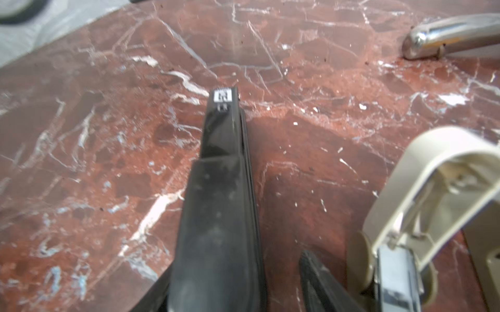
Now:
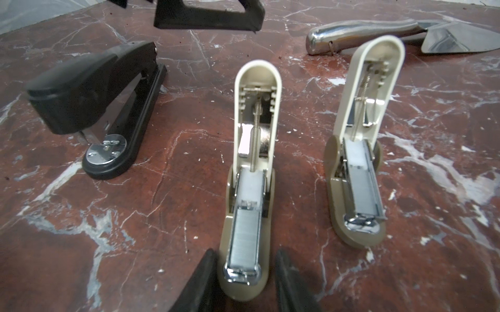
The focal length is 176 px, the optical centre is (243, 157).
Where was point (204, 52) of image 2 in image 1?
[272, 56]
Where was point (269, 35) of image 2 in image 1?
[347, 31]
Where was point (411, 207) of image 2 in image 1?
out of view
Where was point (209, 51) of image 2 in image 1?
[277, 54]
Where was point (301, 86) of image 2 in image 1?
[403, 106]
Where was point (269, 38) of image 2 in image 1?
[347, 34]
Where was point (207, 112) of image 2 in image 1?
[292, 139]
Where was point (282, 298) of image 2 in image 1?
on the gripper
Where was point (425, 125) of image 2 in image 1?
out of view
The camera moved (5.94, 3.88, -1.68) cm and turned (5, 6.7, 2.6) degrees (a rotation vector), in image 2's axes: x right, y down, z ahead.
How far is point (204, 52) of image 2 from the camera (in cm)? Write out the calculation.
Match in image 1: (272, 56)
Lens distortion: small, but non-square pixels can throw off triangulation
Depth ≈ 24.8 cm
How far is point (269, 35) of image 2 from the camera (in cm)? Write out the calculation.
Match in image 1: (347, 31)
Lens distortion: small, but non-square pixels can throw off triangulation
Depth ≈ 27.7 cm
